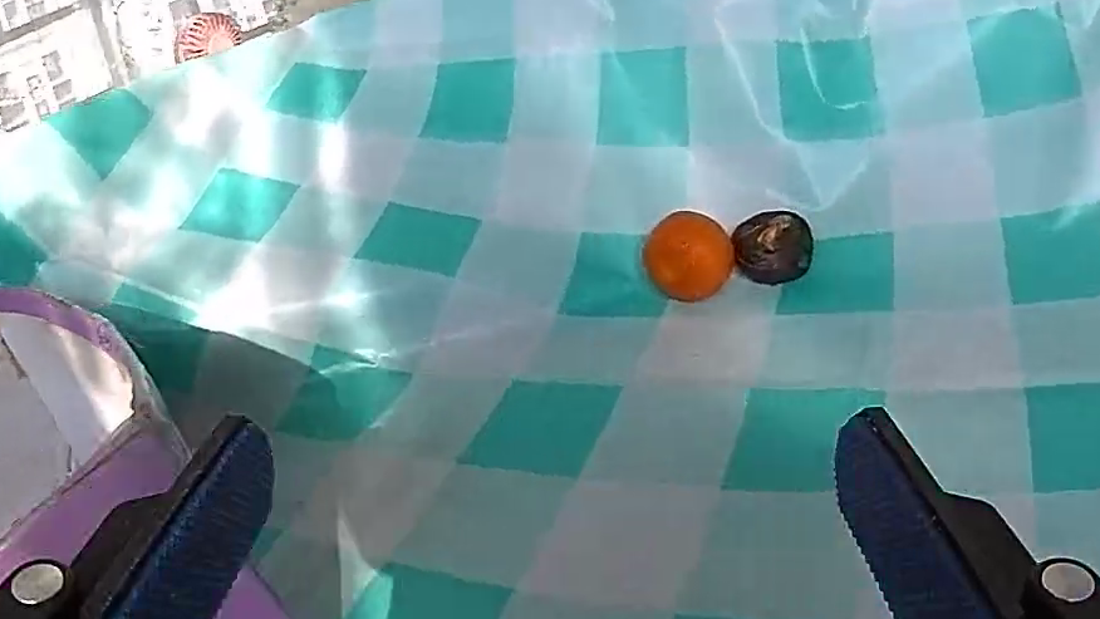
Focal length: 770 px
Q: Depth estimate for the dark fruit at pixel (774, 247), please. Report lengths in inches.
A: ~14.4 inches
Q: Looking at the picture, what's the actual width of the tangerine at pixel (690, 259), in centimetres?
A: ~4.3 centimetres
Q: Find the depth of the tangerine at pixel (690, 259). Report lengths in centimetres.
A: ~36.5 centimetres
